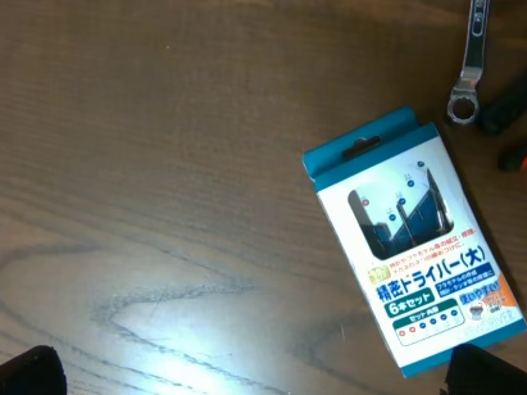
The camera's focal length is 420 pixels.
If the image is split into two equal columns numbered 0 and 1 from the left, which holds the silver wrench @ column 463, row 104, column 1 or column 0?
column 1
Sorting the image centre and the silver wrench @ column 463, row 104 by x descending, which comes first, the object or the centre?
the object
